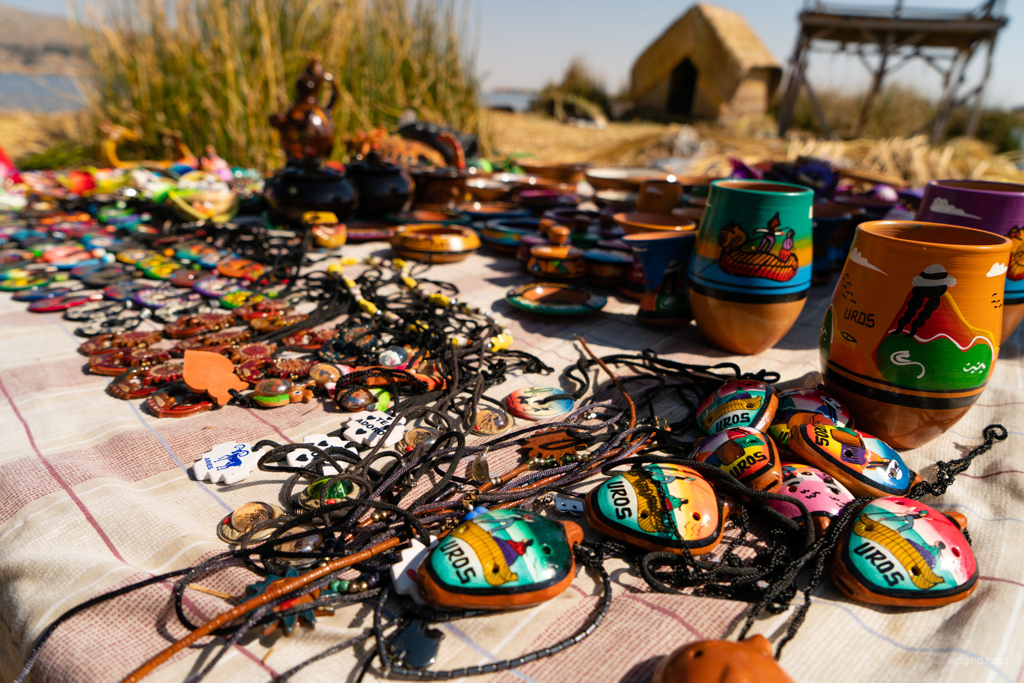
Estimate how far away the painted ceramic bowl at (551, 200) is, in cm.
82.0
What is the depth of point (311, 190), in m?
0.71
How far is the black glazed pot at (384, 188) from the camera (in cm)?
77.6
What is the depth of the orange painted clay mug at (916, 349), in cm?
34.5
